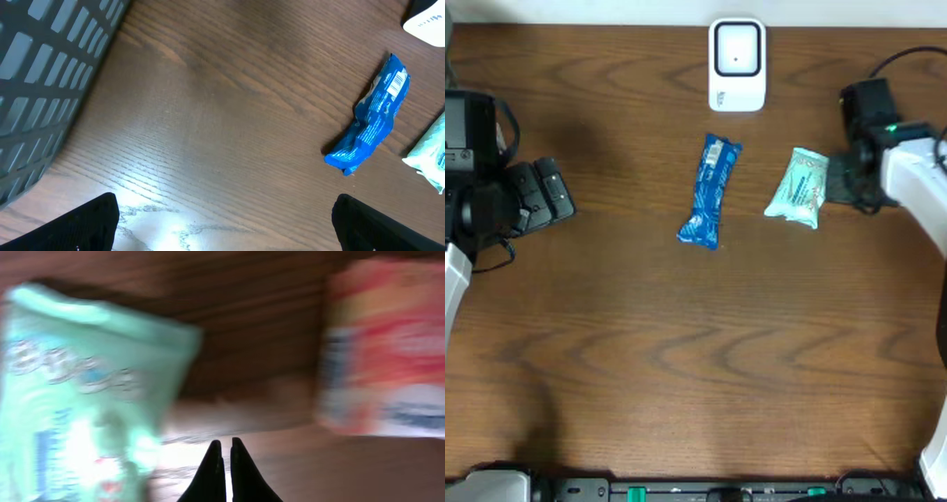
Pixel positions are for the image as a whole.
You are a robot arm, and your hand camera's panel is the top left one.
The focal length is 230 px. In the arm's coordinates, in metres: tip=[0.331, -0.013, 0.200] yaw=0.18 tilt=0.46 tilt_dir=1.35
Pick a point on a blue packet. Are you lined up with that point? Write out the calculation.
Blue packet: pixel (373, 114)
Where the gripper would land: (192, 146)
Error right in the picture ≈ 0.235 m
Error up in the picture ≈ 0.045 m
Picture right, in the arm's axes = (cos(yaw), sin(yaw)) = (cos(0.18), sin(0.18)) = (0.984, 0.179)
Picture up, in the arm's axes = (-sin(yaw), cos(yaw)) = (-0.179, 0.984)
Move = error right × picture right + error up × picture up = 0.235 × (0.984, 0.179) + 0.045 × (-0.179, 0.984) = (0.223, 0.086) m
Target = tip + move = (0.331, -0.013) + (0.223, 0.086) = (0.554, 0.073) m
Distance to move = √(0.223² + 0.086²) = 0.239 m
Lined up (within 0.02 m)? 0.239 ≥ 0.02, so no
